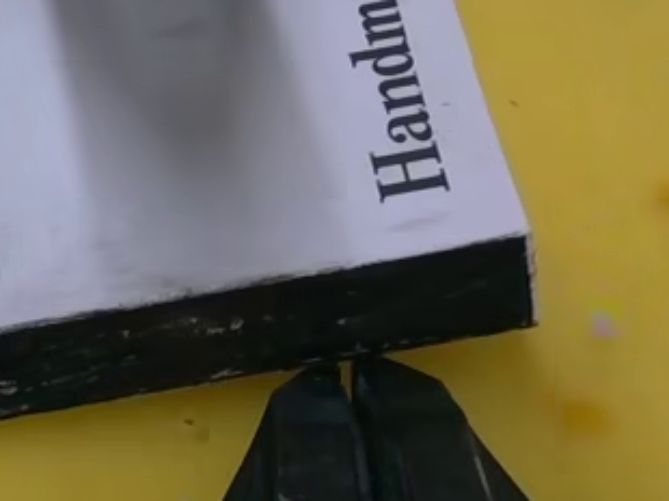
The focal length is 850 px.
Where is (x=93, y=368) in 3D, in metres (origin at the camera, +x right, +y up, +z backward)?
(-0.029, -0.014, -0.098)

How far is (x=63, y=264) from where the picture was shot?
9.9 centimetres

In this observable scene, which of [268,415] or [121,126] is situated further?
[121,126]

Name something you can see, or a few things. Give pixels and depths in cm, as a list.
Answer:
- black striking strip [195, 342]: 9.8 cm

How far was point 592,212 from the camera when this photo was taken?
0.398 feet

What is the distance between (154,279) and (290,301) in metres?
0.016

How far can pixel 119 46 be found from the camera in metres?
0.114

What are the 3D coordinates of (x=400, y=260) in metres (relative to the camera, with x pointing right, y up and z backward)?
(0.007, -0.001, -0.097)

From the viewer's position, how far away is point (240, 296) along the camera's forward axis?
0.097m

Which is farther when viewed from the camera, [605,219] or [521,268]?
[605,219]

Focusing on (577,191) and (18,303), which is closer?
(18,303)

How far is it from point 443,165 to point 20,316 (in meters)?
0.053

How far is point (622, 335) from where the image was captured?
0.113 m

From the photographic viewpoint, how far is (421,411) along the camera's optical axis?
0.280 ft

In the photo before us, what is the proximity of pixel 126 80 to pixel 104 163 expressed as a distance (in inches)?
0.51

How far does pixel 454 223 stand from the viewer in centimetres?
9.9

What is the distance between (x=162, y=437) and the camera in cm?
10.1

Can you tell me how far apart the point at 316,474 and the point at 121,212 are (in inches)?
1.78
